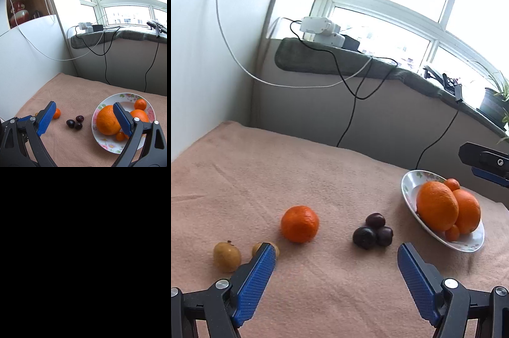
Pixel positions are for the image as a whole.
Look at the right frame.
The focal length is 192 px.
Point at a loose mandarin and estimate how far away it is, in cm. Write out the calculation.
Location: (299, 223)
Edges: (293, 242), (306, 206)
Apparent size = √((306 − 293)² + (242 − 206)²) = 38 px
Real size ≈ 4.0 cm
Depth = focal length × real size / apparent size = 192 × 4.0 / 38 = 20.2 cm
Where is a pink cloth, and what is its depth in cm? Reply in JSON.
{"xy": [308, 298], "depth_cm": 15.6}
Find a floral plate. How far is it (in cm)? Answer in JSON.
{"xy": [408, 186], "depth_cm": 29.9}
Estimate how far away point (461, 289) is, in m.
0.06
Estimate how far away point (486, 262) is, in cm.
24.8
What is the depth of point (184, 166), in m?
0.22
